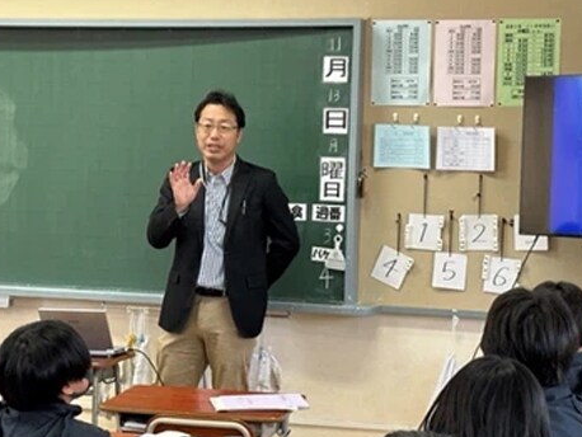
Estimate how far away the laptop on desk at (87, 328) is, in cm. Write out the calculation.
Endpoints: (39, 310), (124, 350)
Physical size: about 37.5 cm
Size in pixels = sqrt((124 - 39)^2 + (350 - 310)^2) = 94 px
Focal length: about 1280 px
Depth = focal length * physical size / size in pixels = 1280 * 37.5 / 94 = 510.6 cm
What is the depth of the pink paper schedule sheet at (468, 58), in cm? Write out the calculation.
Endpoints: (464, 19), (464, 107)
Physical size: about 38.6 cm
Size in pixels = 107 - 19 = 88 px
Depth = focal length * physical size / size in pixels = 1280 * 38.6 / 88 = 561.5 cm
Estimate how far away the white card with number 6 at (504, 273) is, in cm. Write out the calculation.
Endpoints: (482, 268), (521, 268)
Physical size: about 17.2 cm
Size in pixels = 521 - 482 = 39 px
Depth = focal length * physical size / size in pixels = 1280 * 17.2 / 39 = 564.5 cm
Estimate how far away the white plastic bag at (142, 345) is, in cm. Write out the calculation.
Endpoints: (141, 307), (141, 384)
Physical size: about 35.9 cm
Size in pixels = 384 - 307 = 77 px
Depth = focal length * physical size / size in pixels = 1280 * 35.9 / 77 = 596.8 cm
